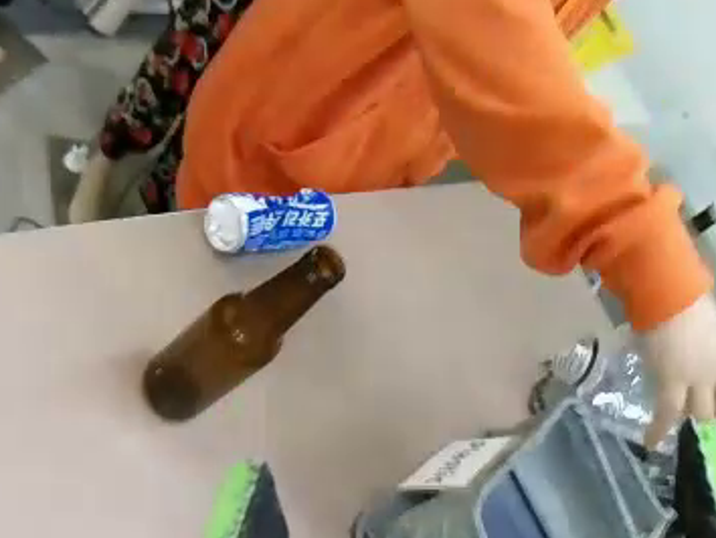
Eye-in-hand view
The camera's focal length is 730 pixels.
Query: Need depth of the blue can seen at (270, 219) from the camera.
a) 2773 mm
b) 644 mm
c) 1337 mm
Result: b
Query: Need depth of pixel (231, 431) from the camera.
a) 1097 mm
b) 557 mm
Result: b
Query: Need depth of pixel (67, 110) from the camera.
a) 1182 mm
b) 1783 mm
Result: b
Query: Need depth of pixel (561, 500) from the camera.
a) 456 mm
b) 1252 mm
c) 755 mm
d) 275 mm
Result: c
